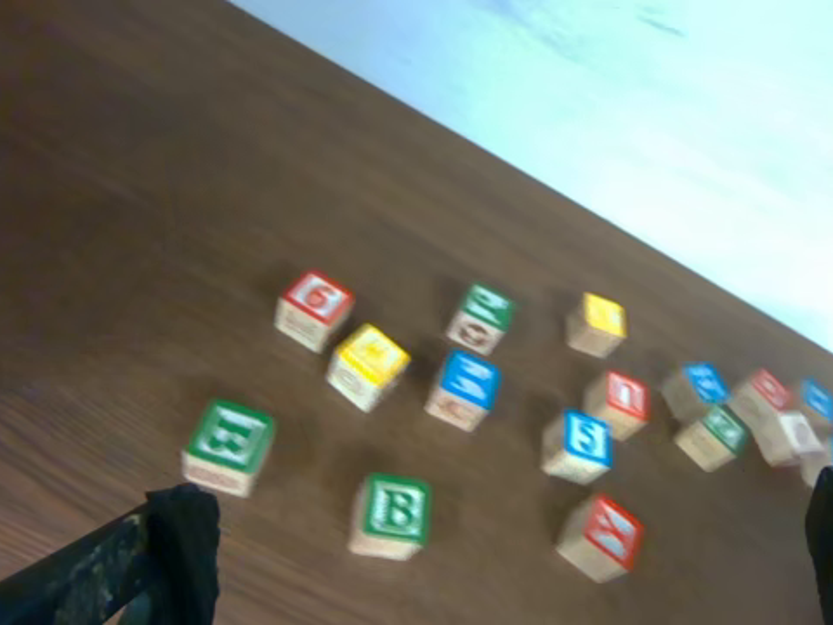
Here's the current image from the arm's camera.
Q1. I'm about to grab the blue-faced cube at 577,434. How wide is it?
A. 26 millimetres B. 42 millimetres C. 16 millimetres D. 10 millimetres
A1. B. 42 millimetres

Q2. The blue-faced cube at 577,434 is how far from the camera?
A. 339 millimetres B. 1190 millimetres C. 635 millimetres D. 2228 millimetres
A2. A. 339 millimetres

